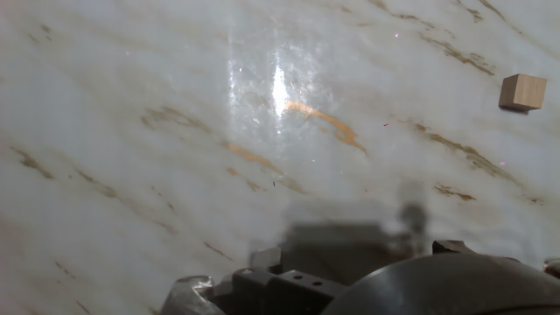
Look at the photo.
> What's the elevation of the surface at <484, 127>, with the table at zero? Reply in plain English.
Relative to the table, the height of the surface at <484, 127> is 0 millimeters.
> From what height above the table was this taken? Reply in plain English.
The camera is 428 millimeters above the table.
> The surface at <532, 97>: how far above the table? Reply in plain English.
Relative to the table, the height of the surface at <532, 97> is 29 millimeters.
